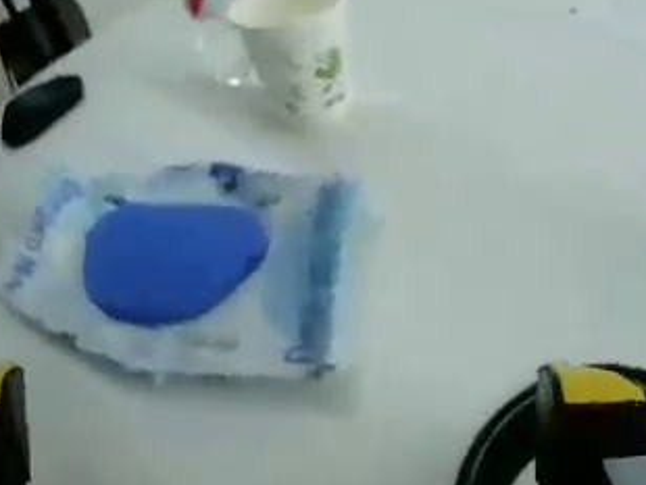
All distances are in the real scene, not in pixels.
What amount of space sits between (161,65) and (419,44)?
238 millimetres

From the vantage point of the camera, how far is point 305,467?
6.06 inches

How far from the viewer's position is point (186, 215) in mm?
229

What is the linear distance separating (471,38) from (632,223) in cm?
20.2

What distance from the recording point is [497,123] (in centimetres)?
24.9

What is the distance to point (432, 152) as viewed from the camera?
0.799ft

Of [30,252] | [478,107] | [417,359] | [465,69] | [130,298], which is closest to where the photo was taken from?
[417,359]

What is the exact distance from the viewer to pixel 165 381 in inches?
7.20

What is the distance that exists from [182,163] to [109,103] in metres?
0.14

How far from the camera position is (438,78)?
286 mm

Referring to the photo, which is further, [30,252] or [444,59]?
[444,59]

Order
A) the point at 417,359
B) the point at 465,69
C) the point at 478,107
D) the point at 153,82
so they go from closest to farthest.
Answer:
the point at 417,359 → the point at 478,107 → the point at 465,69 → the point at 153,82

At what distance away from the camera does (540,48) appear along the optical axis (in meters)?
0.29

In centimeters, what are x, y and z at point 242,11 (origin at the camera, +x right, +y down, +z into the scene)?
(-4.7, -14.1, 24.1)

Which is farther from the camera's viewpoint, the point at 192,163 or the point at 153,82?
the point at 153,82

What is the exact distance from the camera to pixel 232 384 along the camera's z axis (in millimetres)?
179

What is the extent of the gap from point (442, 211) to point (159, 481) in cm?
18.1

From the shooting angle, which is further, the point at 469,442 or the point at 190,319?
the point at 190,319

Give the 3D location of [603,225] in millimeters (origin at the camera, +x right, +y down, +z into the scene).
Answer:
(143, -3, 193)

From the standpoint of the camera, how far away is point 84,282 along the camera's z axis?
0.21m

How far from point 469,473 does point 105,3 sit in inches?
80.37

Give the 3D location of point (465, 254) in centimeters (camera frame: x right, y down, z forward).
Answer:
(6.7, 0.7, 20.0)

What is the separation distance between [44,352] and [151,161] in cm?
14.9
